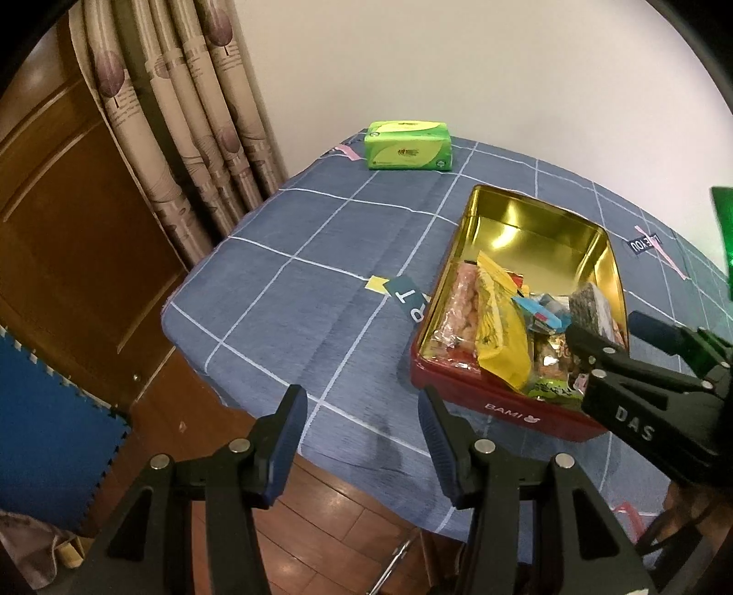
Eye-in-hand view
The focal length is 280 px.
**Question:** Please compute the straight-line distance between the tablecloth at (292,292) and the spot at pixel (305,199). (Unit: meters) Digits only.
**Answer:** 0.177

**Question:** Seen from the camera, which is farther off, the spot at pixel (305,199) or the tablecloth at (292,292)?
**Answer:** spot at pixel (305,199)

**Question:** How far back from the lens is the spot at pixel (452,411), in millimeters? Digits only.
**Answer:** 197

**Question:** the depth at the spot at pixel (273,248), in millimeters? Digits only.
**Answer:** 326

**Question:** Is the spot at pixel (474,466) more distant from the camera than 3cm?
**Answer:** Yes.

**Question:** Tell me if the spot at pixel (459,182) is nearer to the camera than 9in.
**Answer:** No.

